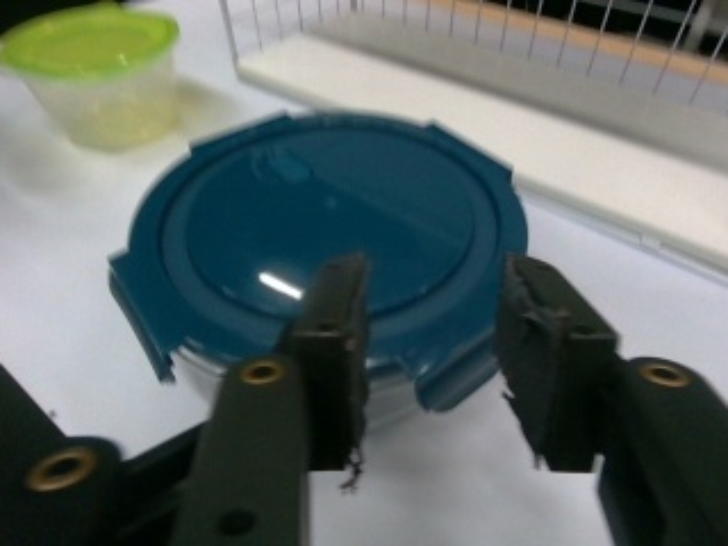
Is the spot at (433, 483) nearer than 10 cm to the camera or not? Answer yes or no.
No.

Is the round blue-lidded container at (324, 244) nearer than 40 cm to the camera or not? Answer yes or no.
Yes.

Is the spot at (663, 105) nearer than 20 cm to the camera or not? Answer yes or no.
No.

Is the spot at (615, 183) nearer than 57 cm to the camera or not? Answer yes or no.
Yes.

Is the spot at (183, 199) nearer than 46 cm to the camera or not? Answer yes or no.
Yes.

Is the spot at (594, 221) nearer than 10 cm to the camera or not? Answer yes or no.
No.

